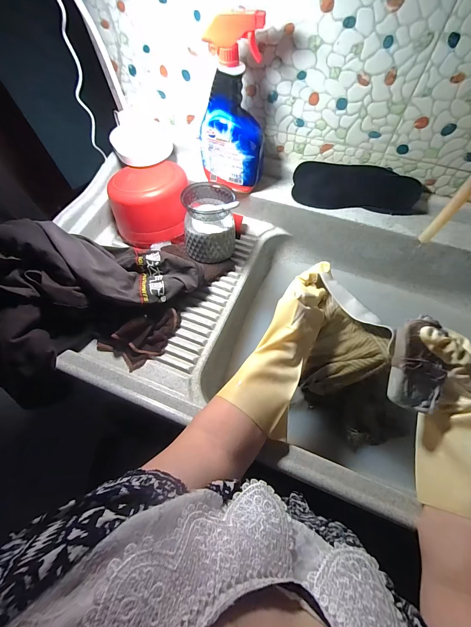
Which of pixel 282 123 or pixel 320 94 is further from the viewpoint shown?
pixel 282 123

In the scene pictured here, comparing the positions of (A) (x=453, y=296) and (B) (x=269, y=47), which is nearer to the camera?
(B) (x=269, y=47)

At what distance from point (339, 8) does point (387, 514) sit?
0.67 m

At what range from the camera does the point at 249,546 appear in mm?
218

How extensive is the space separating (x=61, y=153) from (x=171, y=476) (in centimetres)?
138.3

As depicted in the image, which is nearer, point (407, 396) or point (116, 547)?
point (116, 547)

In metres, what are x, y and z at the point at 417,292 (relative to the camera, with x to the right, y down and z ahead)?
(0.417, -0.049, 0.647)

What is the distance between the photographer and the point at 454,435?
0.35 metres

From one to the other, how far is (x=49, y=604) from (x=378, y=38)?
2.158 feet

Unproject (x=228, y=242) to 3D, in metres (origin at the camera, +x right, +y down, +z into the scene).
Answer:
(-0.013, -0.141, 0.557)

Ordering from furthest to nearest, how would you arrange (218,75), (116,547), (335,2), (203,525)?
(218,75) → (335,2) → (203,525) → (116,547)

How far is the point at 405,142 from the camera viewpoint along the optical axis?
492 mm

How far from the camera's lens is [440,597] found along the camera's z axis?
283mm

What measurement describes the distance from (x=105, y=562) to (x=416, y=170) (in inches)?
26.98

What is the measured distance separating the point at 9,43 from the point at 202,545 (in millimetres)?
1752

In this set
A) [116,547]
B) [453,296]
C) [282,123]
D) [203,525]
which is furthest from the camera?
[453,296]

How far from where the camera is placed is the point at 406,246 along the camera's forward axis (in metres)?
0.57

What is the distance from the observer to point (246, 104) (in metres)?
0.54

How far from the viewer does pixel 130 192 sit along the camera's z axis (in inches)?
20.93

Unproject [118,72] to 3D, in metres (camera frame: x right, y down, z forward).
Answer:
(-0.237, -0.487, 0.569)

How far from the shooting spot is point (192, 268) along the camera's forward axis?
522 mm

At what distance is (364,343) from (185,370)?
291mm

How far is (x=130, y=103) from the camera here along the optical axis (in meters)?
0.60
